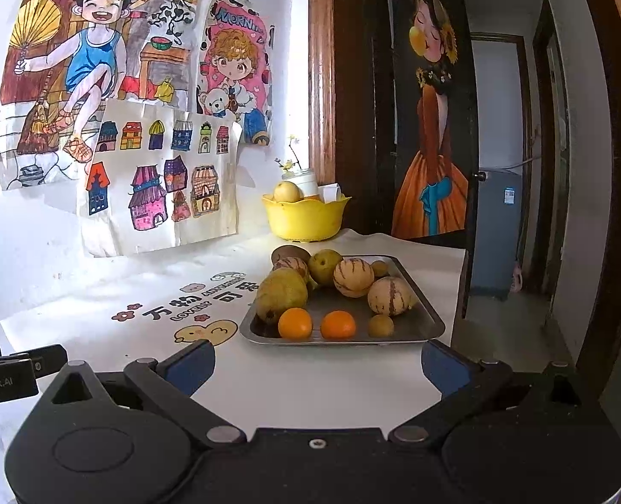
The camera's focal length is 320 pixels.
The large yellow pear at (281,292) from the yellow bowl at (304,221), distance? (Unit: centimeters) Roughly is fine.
I'd say 38cm.

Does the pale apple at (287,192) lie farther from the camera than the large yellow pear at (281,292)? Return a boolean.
true

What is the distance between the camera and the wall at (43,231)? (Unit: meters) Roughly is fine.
0.35m or so.

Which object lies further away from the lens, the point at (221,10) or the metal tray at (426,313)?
The point at (221,10) is further away.

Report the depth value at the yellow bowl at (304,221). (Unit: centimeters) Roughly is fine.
About 70cm.

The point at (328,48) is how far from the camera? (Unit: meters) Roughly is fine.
It's roughly 0.75m from the lens.

